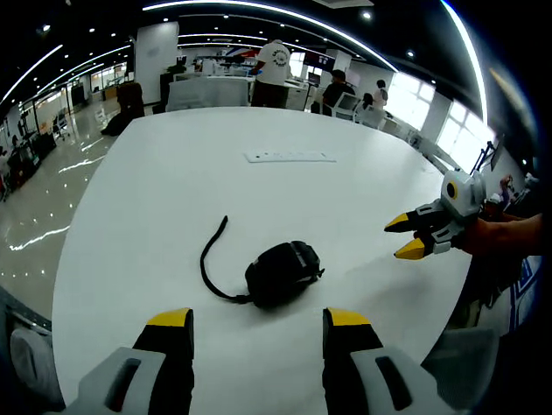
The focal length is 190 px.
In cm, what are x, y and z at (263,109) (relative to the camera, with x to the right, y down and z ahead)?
(-5.9, -51.9, 88.4)

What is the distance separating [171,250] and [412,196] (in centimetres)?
72.6

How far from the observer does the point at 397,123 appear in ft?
11.341

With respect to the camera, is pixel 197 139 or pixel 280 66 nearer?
pixel 197 139

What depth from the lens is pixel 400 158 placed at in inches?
32.36

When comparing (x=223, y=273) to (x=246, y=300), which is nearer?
(x=246, y=300)

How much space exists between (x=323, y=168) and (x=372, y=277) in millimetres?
330

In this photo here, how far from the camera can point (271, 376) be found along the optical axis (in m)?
0.148

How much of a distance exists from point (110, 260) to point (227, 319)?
215 mm

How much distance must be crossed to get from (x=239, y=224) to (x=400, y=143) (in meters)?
1.476

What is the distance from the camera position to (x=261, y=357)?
0.543ft

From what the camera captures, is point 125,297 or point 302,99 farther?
point 302,99

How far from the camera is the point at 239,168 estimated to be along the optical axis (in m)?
0.429

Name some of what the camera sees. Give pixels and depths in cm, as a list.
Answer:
- tape measure (282, 272): 17.9 cm

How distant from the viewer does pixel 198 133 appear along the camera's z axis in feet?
1.807

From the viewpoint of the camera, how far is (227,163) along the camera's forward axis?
17.25 inches

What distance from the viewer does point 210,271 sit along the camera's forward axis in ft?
0.775

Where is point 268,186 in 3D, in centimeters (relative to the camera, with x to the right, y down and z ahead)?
(-1.7, -4.6, 39.6)
